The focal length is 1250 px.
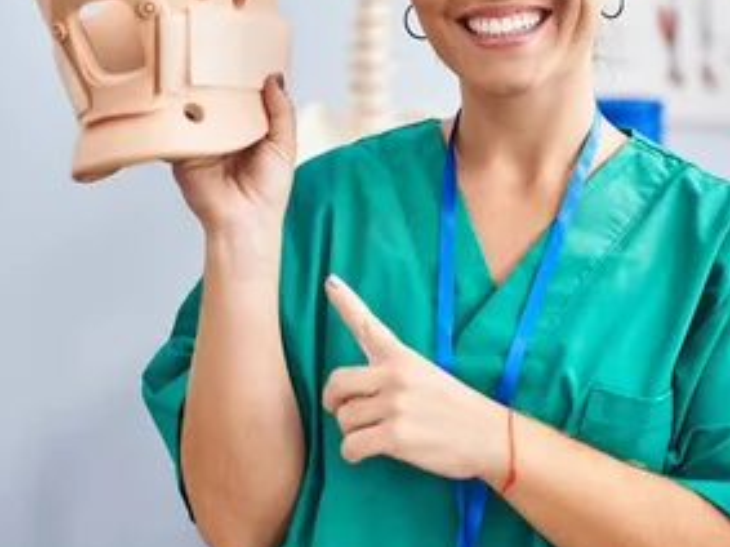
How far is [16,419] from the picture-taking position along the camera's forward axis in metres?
2.24

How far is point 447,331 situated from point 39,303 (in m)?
1.45

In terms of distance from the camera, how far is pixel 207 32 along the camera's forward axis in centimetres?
82

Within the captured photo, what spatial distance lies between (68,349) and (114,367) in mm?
87

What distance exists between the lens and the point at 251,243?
0.87 m

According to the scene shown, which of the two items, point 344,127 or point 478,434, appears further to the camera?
point 344,127

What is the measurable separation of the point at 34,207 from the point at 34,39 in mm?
290

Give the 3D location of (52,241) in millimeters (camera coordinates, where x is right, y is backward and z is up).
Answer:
(-543, -2197, 57)

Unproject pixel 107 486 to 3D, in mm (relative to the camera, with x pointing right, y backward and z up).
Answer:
(-460, -2277, -378)

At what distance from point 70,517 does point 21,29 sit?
0.87 metres

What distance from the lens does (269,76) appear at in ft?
2.93

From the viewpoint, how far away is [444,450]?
31.5 inches

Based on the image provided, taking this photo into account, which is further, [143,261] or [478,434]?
[143,261]

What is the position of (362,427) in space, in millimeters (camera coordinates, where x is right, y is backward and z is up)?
(-1, -815, -98)

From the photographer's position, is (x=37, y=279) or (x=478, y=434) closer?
(x=478, y=434)

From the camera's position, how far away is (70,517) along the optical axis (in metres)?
2.28

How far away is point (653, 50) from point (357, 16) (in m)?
0.61

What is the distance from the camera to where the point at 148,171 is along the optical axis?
222cm

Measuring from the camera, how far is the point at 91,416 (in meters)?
2.25

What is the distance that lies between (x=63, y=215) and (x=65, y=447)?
413 millimetres

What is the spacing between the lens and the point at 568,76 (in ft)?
3.00
